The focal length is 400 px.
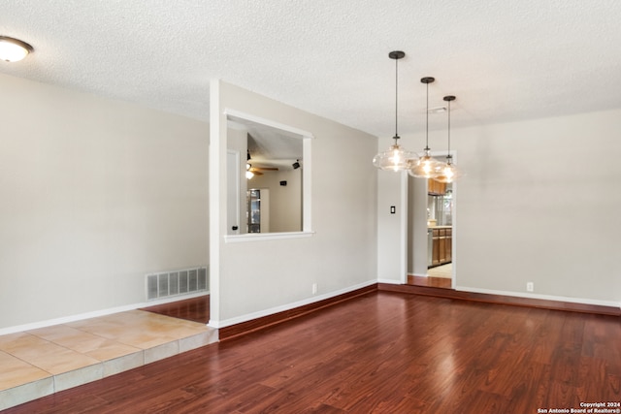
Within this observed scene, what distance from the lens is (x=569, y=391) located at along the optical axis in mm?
2791

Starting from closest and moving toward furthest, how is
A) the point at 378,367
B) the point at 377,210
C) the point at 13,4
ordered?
the point at 13,4, the point at 378,367, the point at 377,210

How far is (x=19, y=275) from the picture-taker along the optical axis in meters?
3.85

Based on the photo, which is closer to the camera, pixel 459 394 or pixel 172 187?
pixel 459 394

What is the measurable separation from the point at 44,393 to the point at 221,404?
1.24 metres

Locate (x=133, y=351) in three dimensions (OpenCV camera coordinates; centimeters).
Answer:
(-146, 119, 327)

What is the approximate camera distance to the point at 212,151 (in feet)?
13.1

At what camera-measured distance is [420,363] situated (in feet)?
11.0

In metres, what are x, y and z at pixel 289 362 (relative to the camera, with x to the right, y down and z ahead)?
(-0.18, 1.32, 3.38)

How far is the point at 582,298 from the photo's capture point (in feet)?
17.3

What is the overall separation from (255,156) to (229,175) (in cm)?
225

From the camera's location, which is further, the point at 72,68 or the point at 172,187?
the point at 172,187

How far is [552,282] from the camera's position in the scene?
17.9ft

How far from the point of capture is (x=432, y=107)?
5008 mm

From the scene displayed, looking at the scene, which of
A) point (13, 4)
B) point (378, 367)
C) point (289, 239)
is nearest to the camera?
point (13, 4)

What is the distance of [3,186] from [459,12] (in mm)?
4211

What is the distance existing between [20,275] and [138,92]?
2.20m

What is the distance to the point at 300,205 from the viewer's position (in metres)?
9.33

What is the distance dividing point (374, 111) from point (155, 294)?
365cm

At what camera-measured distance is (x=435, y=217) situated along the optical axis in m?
9.88

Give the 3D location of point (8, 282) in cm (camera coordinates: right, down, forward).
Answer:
(-287, 72, 377)

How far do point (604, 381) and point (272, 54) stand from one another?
3.65 m

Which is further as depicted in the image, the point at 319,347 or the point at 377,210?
the point at 377,210
